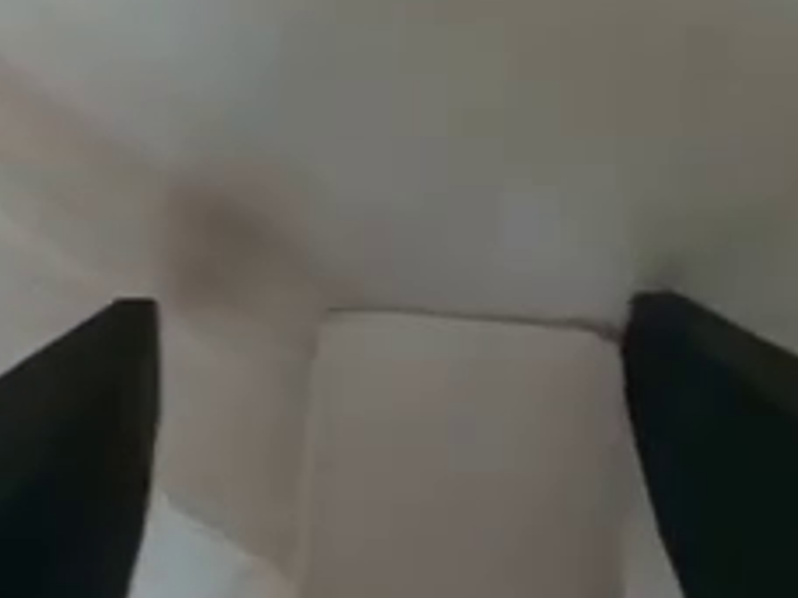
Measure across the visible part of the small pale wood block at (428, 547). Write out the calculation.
Actual size ≈ 2.8 cm
Edges: (305, 541), (616, 557)
Apparent size = √((616 - 305)² + (557 - 541)²) = 311 px
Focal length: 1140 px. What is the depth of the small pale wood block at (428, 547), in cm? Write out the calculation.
Depth = focal length · actual size / apparent size = 1140 · 2.8 / 311 = 10.3 cm
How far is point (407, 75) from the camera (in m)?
0.100
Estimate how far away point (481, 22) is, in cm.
9.7
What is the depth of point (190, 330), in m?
0.117
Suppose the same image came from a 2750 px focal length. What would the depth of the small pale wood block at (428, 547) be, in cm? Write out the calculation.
Depth = focal length · actual size / apparent size = 2750 · 2.8 / 311 = 24.8 cm
